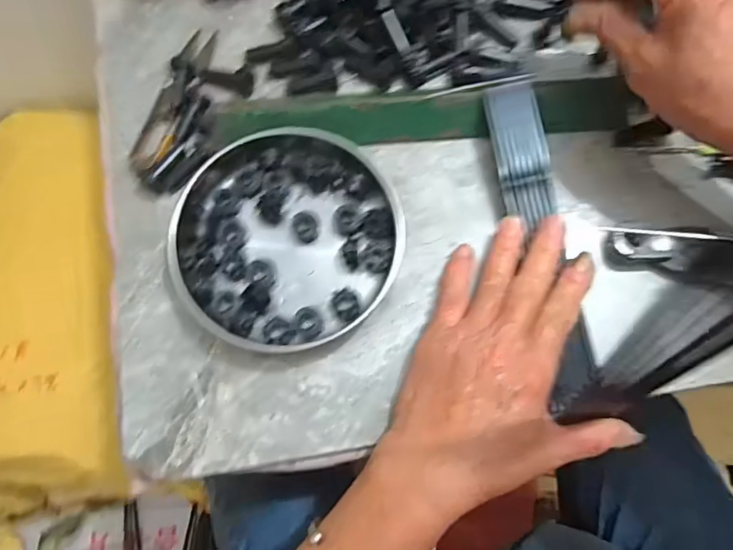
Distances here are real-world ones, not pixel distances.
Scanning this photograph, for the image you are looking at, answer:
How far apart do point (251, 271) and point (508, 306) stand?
161 mm

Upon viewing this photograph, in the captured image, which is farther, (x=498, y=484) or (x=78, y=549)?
(x=78, y=549)

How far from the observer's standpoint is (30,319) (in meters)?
0.824

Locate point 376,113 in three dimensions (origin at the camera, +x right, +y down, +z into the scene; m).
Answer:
(0.007, -0.109, 0.376)

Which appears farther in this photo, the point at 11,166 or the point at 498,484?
the point at 11,166

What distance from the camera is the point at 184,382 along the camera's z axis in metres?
0.348

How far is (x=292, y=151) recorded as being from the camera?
38.0 cm

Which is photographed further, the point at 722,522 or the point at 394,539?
the point at 722,522

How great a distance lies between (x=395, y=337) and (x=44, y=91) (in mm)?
1355

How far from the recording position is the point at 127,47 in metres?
0.415

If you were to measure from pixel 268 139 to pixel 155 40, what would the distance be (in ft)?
0.435

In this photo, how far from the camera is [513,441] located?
29.8 cm

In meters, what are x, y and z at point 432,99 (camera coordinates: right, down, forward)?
(0.044, -0.116, 0.370)

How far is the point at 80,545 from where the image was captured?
1089 mm

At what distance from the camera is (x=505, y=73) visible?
38.7 cm

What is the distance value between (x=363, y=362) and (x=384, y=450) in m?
0.057

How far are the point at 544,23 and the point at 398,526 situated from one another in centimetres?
34.3

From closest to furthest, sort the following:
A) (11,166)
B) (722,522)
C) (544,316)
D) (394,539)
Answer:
(394,539) < (544,316) < (722,522) < (11,166)

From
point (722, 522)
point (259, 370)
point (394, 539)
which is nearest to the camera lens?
point (394, 539)

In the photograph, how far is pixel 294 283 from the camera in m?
0.360

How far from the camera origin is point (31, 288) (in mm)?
834

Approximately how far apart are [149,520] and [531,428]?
1.014 meters

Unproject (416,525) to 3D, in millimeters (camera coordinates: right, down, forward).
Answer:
(26, 130, 289)
